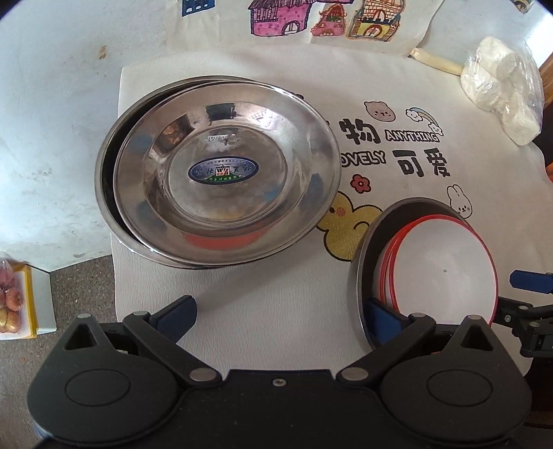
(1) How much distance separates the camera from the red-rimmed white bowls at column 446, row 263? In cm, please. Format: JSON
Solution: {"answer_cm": 13.9}
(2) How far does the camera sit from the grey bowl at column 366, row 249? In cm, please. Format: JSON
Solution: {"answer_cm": 13.8}
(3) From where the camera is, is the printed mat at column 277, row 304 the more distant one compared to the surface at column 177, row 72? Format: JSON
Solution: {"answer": false}
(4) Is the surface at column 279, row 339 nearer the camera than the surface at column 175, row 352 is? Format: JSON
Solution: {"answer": false}
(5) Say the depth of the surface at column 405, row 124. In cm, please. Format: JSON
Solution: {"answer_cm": 25.4}
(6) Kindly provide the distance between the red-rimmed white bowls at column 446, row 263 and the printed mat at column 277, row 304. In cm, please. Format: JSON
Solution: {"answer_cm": 11.5}
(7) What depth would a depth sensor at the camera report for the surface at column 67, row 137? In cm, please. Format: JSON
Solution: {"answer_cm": 27.5}
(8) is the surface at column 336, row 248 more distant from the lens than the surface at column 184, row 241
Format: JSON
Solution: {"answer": true}
